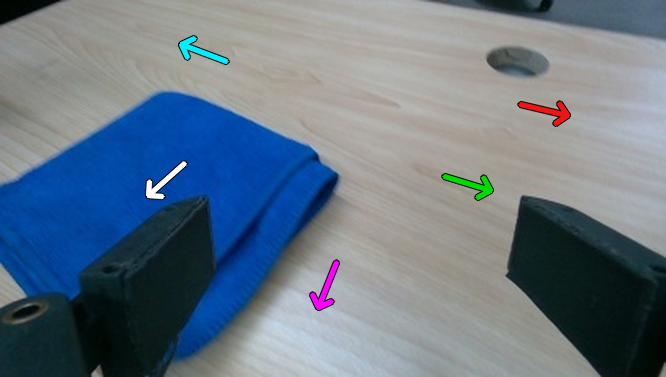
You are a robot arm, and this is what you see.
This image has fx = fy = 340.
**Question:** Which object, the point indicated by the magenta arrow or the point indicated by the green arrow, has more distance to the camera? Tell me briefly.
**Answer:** My answer is the point indicated by the green arrow.

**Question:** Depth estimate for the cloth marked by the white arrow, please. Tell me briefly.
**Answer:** I'd say 7.7 inches.

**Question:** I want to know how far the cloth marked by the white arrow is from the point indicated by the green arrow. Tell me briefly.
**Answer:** That's roughly 7.9 inches.

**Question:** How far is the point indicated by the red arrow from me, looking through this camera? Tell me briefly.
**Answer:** It's 9.5 inches away.

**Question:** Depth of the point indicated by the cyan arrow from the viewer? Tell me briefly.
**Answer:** 13.7 inches.

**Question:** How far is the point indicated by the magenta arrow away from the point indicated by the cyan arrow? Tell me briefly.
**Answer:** It's about 12.2 inches.

